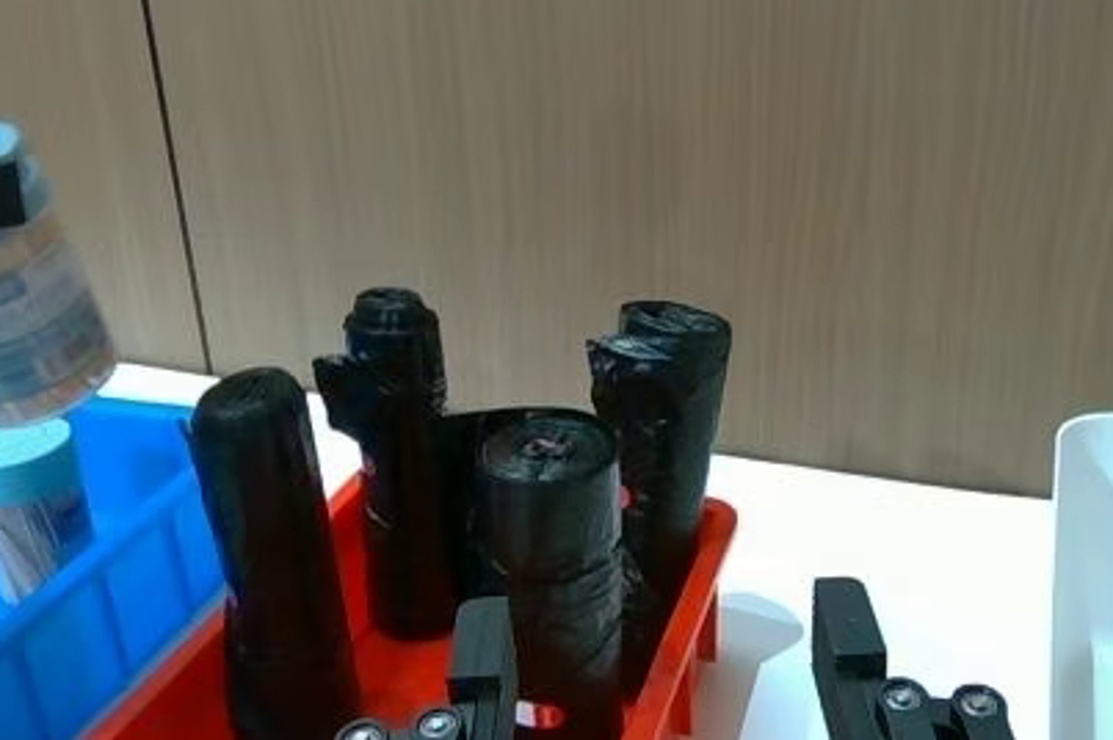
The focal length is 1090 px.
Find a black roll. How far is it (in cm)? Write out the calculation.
Pixel: (291, 666)
Opposite edges: (231, 590), (337, 575)
Size in pixels = sqrt((337 - 231)^2 + (590 - 575)^2) = 107 px
Real size ≈ 3.7 cm
Distance = focal length * real size / size in pixels = 1090 * 3.7 / 107 = 37.7 cm
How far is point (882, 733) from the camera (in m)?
0.134
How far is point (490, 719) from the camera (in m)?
0.144
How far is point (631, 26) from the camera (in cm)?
58.5
